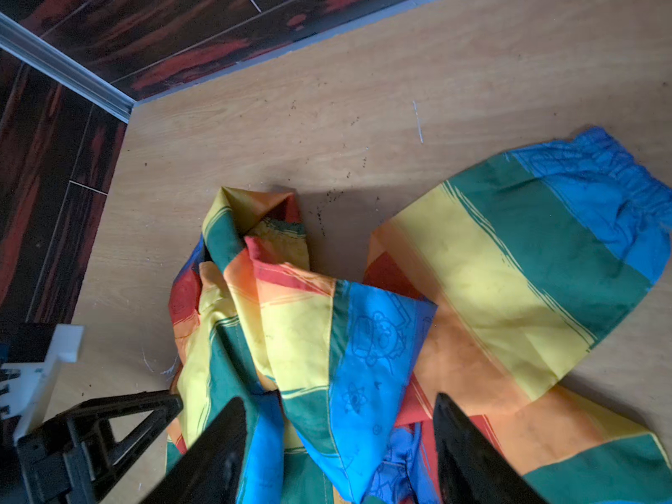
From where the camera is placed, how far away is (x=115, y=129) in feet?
2.05

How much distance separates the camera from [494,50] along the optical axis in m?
0.28

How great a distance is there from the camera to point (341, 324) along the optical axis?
0.19 m

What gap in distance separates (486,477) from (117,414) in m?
0.28

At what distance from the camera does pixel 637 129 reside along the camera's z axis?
0.717 feet

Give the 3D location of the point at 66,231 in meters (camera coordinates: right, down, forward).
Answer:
(-0.555, -0.039, 0.566)

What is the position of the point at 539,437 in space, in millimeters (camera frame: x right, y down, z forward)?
(133, 114, 189)

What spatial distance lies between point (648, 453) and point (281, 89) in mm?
487

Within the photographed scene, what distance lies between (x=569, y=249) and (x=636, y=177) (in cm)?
6.6

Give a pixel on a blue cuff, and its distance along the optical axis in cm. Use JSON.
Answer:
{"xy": [604, 183], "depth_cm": 21.9}

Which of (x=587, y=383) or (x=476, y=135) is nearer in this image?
(x=587, y=383)

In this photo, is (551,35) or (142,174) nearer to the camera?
(551,35)

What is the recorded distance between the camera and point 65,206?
0.56m

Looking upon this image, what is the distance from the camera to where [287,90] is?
0.40 meters

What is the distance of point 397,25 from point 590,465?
41.9 cm

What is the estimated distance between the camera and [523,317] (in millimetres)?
220

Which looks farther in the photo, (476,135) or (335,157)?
(335,157)

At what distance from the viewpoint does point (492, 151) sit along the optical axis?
0.26 meters
